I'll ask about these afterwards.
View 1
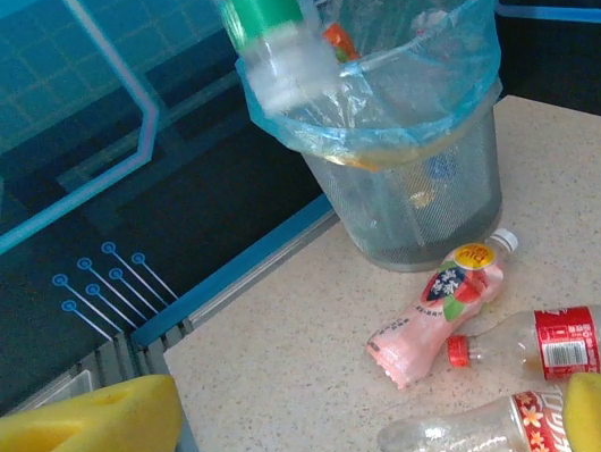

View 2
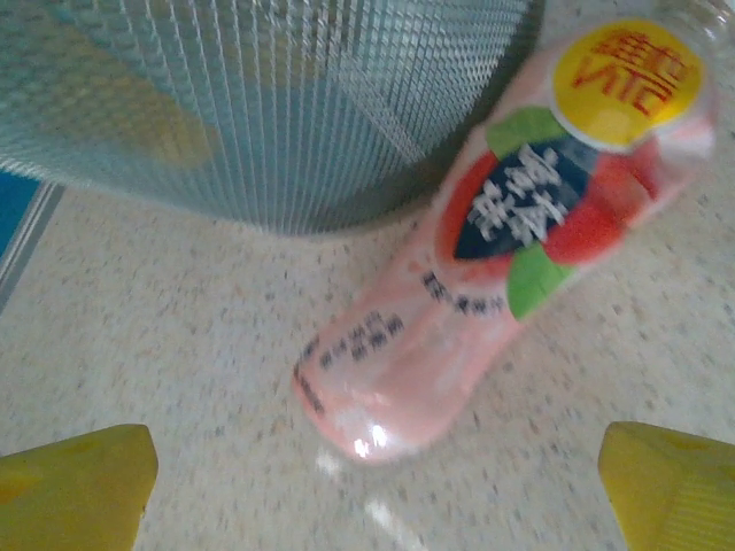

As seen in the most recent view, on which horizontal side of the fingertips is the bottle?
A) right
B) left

A

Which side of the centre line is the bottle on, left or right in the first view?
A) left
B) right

B

